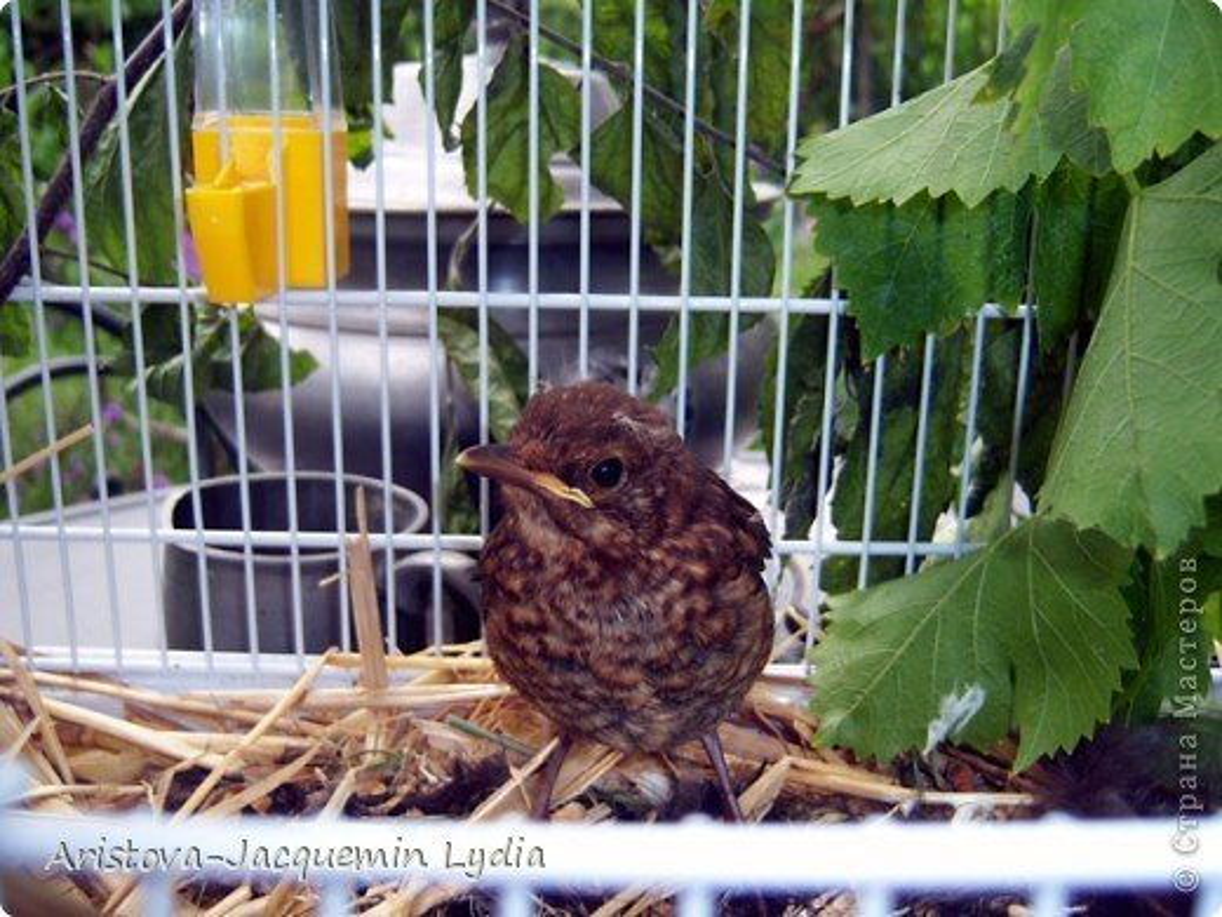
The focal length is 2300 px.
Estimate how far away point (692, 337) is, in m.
0.550
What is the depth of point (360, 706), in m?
0.544
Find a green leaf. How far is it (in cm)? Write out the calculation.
Position in the image: (981, 650)
Endpoints: (811, 701), (1124, 603)
Size in pixels = sqrt((1124 - 811)^2 + (701 - 603)^2) = 328 px
True size: about 7.3 cm
Distance = focal length * true size / size in pixels = 2300 * 7.3 / 328 = 51.2 cm
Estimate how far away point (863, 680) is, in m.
0.516
